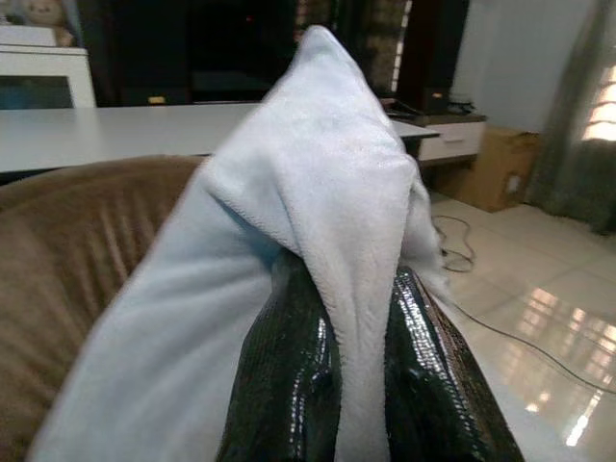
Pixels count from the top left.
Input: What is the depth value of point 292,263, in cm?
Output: 7.5
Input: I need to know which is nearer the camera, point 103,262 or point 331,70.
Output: point 331,70
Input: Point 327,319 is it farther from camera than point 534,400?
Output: no
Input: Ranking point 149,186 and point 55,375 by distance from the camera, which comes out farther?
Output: point 149,186
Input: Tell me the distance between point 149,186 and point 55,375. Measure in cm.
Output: 32.2
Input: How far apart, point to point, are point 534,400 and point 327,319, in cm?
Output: 133.9
